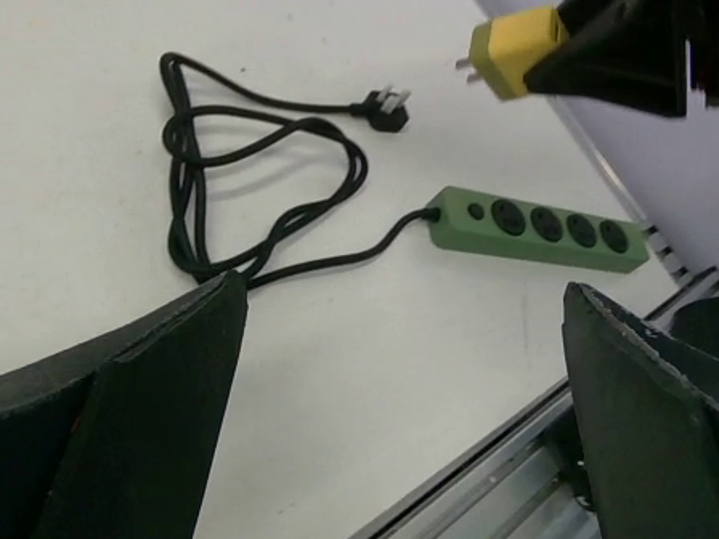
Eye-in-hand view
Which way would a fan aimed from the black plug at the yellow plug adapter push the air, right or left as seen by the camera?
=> Right.
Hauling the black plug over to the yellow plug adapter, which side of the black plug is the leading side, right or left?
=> Right.
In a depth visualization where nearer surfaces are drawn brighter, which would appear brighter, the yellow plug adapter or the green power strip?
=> The yellow plug adapter.
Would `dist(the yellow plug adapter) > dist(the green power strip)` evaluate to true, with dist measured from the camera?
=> No.
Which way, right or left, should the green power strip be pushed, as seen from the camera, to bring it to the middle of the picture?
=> Left.
